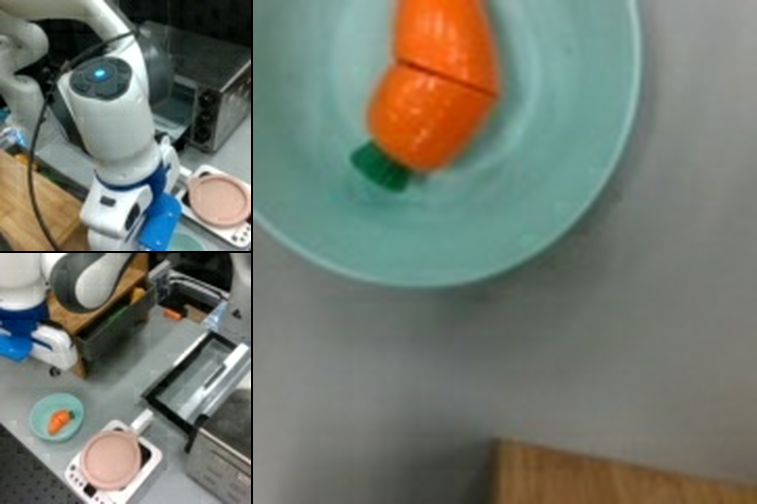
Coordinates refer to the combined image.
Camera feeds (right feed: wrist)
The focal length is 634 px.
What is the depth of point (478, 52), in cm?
19.9
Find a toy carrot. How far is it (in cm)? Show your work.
Pixel: (431, 90)
Opposite edges: (389, 69), (493, 99)
Apparent size = √((493 - 389)² + (99 - 69)²) = 108 px
Real size ≈ 3.3 cm
Depth = focal length · real size / apparent size = 634 · 3.3 / 108 = 19.4 cm
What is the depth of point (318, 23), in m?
0.219
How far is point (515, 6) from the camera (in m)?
0.220
